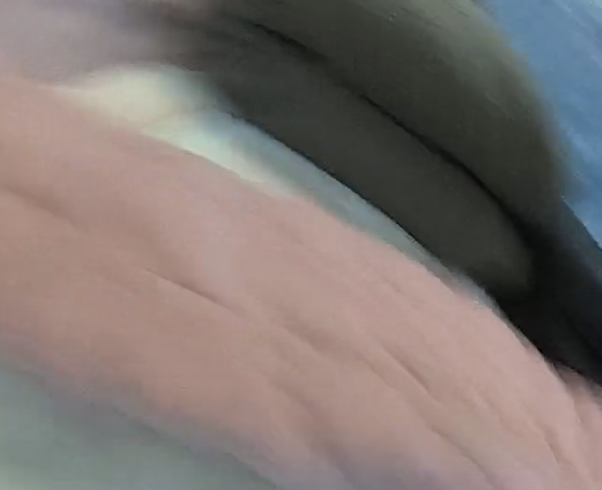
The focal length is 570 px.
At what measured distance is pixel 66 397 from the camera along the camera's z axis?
13.6 cm

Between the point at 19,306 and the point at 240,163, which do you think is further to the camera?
the point at 240,163

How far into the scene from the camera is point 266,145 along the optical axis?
31.2 centimetres

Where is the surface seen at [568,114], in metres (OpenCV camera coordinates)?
(0.499, -0.262, 0.970)

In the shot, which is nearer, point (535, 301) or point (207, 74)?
point (207, 74)

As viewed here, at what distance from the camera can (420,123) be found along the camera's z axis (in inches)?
13.40

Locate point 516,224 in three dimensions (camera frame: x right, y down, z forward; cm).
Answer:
(14.7, -2.0, 37.2)

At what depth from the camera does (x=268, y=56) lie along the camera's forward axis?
323mm

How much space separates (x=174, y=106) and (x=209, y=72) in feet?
0.18

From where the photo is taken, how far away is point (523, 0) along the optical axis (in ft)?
3.17

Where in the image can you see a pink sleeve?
(187, 304)

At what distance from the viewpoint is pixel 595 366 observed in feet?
1.21

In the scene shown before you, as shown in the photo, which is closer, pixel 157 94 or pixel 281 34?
pixel 157 94

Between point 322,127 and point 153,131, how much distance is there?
125mm

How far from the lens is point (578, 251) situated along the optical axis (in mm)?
381

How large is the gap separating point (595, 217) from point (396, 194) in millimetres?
786

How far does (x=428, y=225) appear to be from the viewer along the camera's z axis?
370mm

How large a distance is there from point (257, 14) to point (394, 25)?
77 millimetres
